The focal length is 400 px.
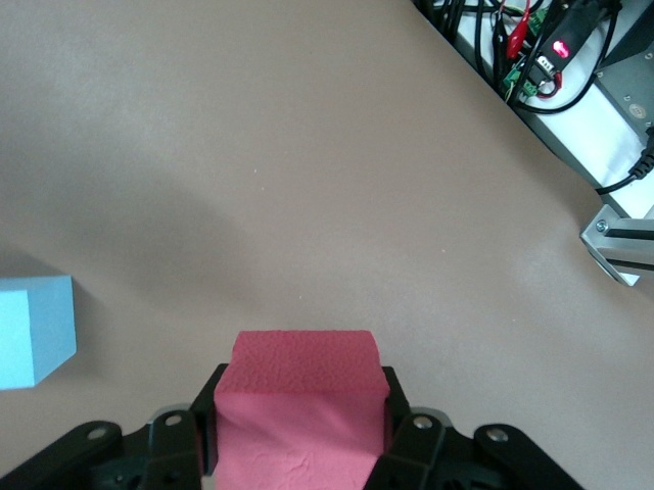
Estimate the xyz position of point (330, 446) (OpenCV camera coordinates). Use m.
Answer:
(0.000, 0.064, 0.127)

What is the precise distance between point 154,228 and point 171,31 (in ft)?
0.48

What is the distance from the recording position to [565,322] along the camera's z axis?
382 mm

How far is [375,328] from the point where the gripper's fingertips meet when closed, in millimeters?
187

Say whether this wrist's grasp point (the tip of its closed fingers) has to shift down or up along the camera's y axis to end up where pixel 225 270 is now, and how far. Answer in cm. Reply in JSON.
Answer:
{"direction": "up", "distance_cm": 4.6}

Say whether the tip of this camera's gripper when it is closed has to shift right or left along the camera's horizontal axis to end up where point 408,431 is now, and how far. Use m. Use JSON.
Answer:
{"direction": "right", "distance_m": 0.032}

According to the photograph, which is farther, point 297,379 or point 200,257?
point 200,257

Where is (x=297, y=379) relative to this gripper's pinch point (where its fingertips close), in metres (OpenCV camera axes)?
(-0.001, -0.019, -0.032)

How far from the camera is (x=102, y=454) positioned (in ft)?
0.33

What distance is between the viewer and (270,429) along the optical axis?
0.12 m

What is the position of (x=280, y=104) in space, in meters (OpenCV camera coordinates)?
(-0.039, -0.115, 0.313)

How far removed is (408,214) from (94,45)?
271 millimetres

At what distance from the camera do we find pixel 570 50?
0.33m

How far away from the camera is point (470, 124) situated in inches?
13.59

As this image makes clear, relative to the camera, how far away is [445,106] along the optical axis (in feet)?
1.11

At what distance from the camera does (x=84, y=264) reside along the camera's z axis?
295mm

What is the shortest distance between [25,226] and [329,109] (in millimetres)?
244

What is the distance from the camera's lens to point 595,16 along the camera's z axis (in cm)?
33.2

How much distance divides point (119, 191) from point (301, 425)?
24.7cm

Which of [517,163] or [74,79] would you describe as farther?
[517,163]

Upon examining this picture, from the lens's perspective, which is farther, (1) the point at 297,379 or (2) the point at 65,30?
(2) the point at 65,30

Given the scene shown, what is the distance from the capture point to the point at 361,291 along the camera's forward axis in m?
0.34

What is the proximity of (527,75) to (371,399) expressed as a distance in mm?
335

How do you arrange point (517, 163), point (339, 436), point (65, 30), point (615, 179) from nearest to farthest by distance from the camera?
point (339, 436) → point (65, 30) → point (517, 163) → point (615, 179)

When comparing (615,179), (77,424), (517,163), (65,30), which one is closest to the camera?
(65,30)

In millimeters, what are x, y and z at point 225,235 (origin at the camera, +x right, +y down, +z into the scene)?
(-83, -11, 313)

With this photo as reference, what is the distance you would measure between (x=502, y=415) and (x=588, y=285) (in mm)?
152
